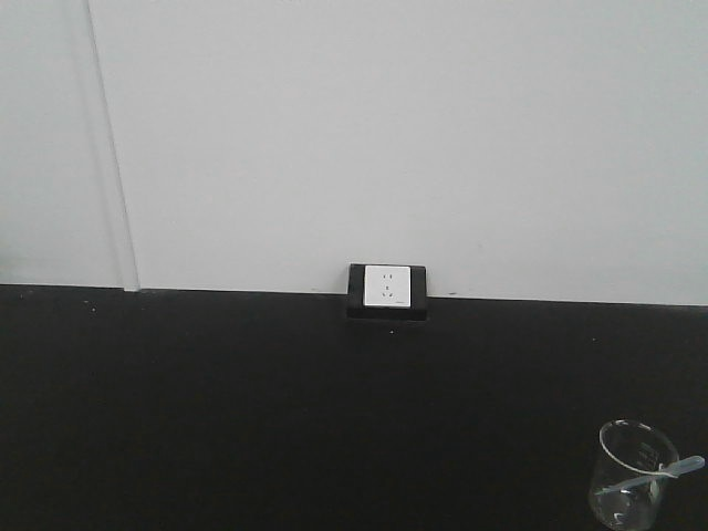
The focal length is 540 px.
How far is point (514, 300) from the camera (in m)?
1.059
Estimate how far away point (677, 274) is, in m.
1.022
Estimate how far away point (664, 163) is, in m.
0.941
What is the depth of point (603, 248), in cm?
102.0
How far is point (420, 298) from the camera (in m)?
0.998
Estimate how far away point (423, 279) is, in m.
1.029
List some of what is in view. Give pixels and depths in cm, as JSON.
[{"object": "black socket housing box", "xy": [419, 308], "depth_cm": 99.0}]
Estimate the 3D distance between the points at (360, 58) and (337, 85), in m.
0.057
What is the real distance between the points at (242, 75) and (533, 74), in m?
0.486
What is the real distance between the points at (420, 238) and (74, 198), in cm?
66.3
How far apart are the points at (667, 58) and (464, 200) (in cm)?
38.6
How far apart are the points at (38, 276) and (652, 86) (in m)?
1.189
